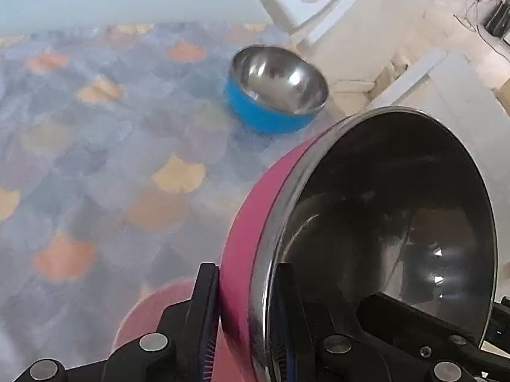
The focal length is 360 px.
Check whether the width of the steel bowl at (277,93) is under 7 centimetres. No.
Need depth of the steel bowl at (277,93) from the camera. 42.8 centimetres.
